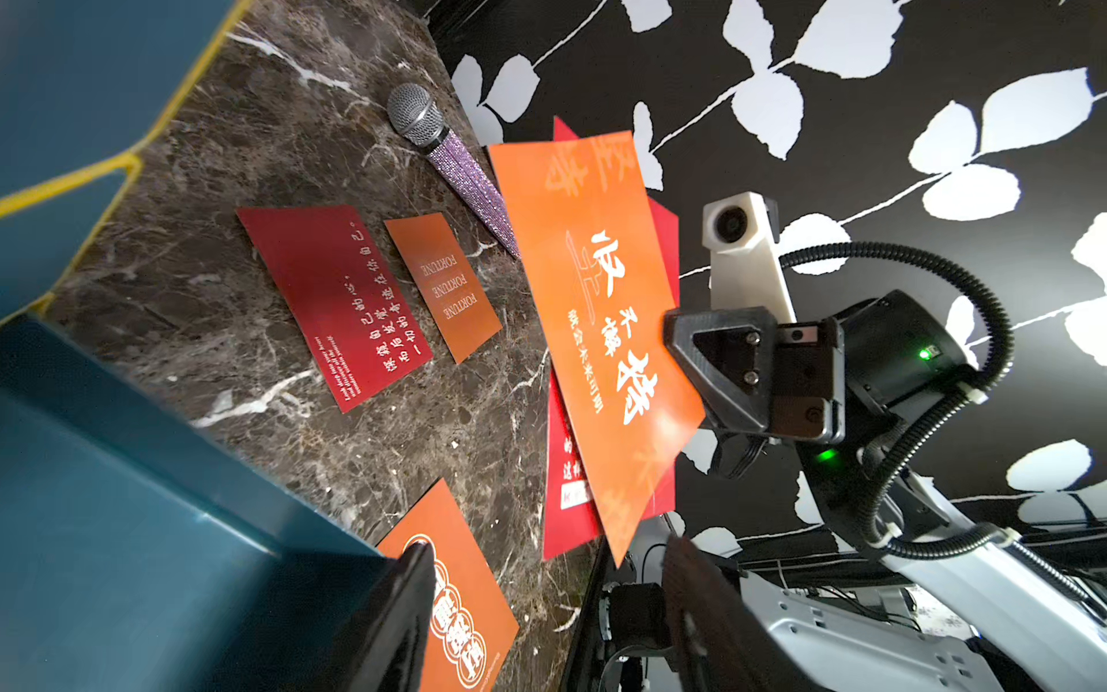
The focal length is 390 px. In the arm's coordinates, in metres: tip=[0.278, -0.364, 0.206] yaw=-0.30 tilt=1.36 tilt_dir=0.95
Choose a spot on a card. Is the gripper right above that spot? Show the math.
Card: pixel (328, 267)
Spot straight below the gripper: (208, 622)
Gap right in the image ≈ -0.025 m (measured in the arm's xy plane; from this camera angle, the point appears right of the landing spot)
Gap up in the image ≈ 0.205 m
Image right, in the arm's axes = (cos(yaw), sin(yaw)) = (cos(-0.30), sin(-0.30)) = (0.955, -0.296)
Image up, in the arm's axes = (-sin(yaw), cos(yaw)) = (0.296, 0.955)
Move = gap right × image right + gap up × image up = -0.025 × (0.955, -0.296) + 0.205 × (0.296, 0.955) = (0.037, 0.203) m
Target = tip + move = (0.278, -0.364) + (0.037, 0.203) = (0.315, -0.161) m
Length of the move = √(0.037² + 0.203²) = 0.206 m
Lined up (within 0.02 m)? 0.206 ≥ 0.02, so no
